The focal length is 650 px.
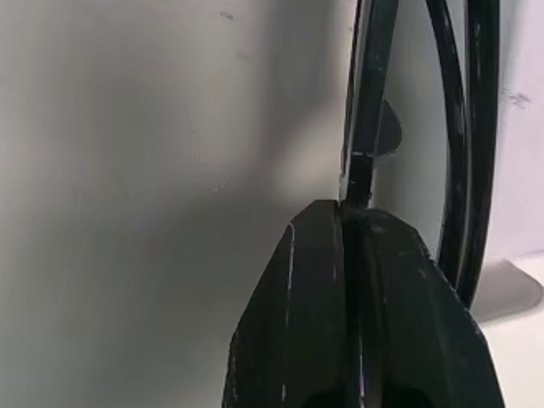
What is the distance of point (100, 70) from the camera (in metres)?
0.139

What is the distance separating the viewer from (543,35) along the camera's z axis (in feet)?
0.579

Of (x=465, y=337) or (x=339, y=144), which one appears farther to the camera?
(x=339, y=144)

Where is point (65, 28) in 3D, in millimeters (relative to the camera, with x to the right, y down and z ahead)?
(-42, -36, 132)

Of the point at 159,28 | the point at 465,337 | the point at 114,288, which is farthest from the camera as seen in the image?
the point at 114,288

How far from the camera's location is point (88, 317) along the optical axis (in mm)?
167

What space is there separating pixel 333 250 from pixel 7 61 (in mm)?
77

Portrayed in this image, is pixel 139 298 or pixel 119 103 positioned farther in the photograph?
pixel 139 298

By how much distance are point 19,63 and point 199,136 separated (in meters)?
0.043

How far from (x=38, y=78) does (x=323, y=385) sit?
91 millimetres

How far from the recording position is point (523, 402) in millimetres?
259

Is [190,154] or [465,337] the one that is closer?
[465,337]

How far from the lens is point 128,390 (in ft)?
0.598

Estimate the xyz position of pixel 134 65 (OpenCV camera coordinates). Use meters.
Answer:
(-0.030, -0.031, 0.141)

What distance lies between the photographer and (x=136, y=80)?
0.469 ft

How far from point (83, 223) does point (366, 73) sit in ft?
0.254

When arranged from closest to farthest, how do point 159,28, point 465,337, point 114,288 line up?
point 465,337, point 159,28, point 114,288

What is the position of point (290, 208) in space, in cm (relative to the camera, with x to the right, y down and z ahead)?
(0.5, 0.1, 17.4)

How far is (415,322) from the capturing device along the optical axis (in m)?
0.090

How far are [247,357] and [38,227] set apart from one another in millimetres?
81

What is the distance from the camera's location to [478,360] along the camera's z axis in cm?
8.3

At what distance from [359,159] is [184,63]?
0.160ft

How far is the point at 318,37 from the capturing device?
0.507 feet
